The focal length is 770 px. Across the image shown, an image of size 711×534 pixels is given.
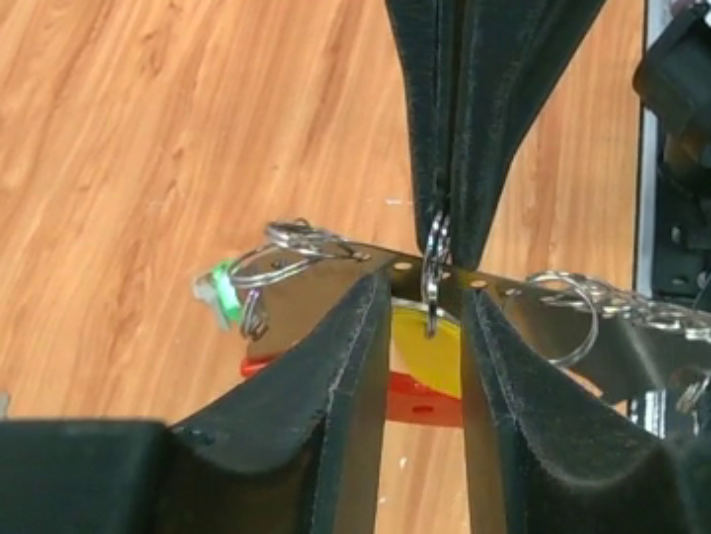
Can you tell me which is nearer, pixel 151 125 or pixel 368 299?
pixel 368 299

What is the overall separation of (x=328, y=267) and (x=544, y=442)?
0.106m

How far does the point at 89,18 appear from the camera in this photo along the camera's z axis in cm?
74.5

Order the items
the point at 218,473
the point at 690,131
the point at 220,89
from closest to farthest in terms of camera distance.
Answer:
1. the point at 218,473
2. the point at 690,131
3. the point at 220,89

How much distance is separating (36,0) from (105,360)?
403 millimetres

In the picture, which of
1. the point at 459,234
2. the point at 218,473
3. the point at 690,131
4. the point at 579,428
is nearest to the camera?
the point at 218,473

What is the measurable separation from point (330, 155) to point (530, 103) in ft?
1.498

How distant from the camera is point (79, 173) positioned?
0.667 metres

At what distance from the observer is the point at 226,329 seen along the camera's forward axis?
57.6 cm

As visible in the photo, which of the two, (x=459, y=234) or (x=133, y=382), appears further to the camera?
(x=133, y=382)

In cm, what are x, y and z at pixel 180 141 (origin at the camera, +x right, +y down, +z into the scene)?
(-14.6, -10.6, 65.8)

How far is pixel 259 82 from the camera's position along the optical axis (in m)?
0.666

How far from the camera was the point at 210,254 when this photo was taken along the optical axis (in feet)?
1.989

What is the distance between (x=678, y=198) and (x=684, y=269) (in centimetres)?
5.3

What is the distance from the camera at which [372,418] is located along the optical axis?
12.7 centimetres

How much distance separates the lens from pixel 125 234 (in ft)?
2.071

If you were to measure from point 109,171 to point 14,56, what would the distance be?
0.188 metres

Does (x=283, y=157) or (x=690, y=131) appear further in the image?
(x=283, y=157)

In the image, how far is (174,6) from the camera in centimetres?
72.7

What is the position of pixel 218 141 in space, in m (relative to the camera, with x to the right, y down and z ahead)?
(-0.114, -0.105, 0.649)

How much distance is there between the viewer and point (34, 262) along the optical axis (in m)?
0.639

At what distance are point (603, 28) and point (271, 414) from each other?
60.7 cm

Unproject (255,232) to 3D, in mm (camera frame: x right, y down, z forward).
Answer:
(-76, -28, 604)
